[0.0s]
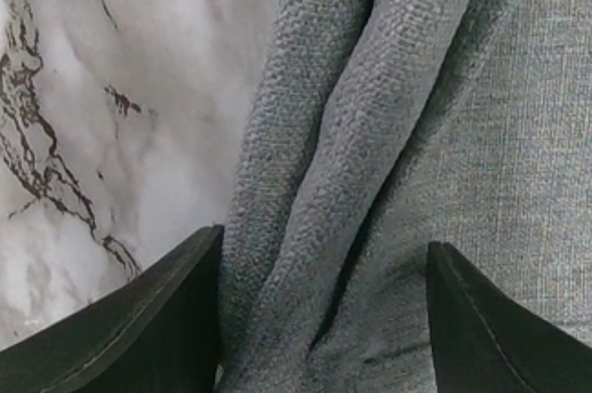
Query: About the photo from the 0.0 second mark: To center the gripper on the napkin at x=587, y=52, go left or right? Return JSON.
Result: {"answer": "right"}
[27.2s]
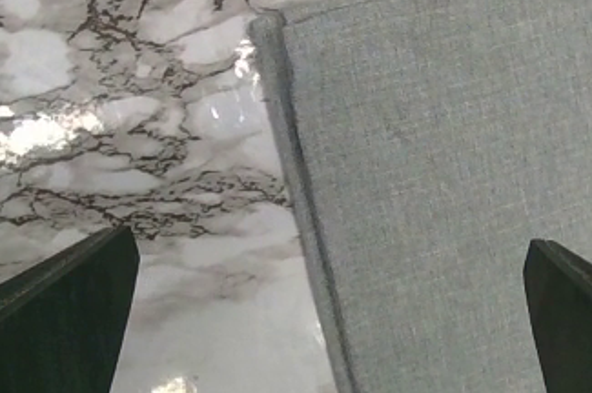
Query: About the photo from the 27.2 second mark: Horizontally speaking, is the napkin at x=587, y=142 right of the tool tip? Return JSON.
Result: {"answer": true}
